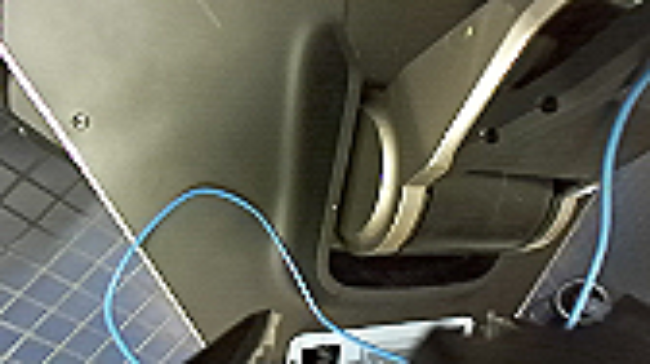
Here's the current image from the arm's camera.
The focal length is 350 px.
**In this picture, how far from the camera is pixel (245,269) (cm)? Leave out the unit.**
28.7

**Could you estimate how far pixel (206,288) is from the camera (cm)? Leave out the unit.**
27.9

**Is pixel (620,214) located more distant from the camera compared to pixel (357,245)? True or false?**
True.

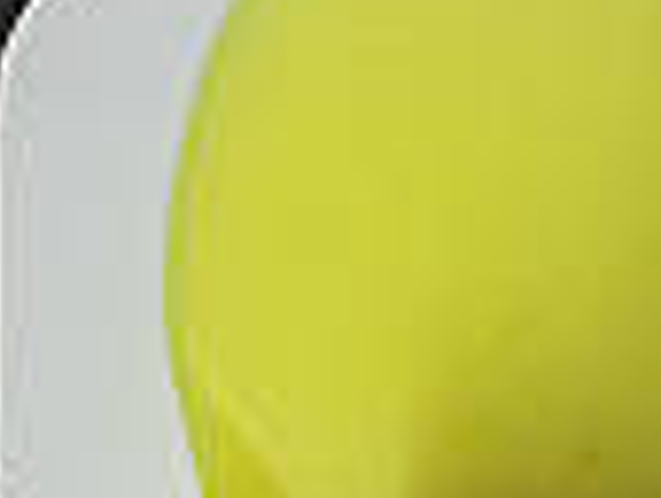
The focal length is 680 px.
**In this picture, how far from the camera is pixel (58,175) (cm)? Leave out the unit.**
27.5

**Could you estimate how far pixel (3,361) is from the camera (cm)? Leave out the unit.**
30.4

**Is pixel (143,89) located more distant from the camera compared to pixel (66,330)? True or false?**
False.

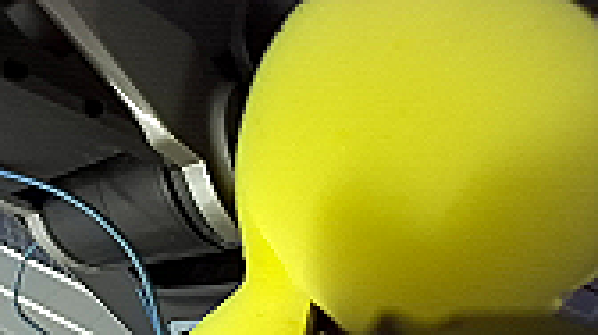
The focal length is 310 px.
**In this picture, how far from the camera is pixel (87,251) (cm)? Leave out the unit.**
22.2

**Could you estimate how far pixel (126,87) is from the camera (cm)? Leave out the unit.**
14.7

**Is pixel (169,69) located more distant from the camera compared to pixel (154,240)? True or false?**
False.

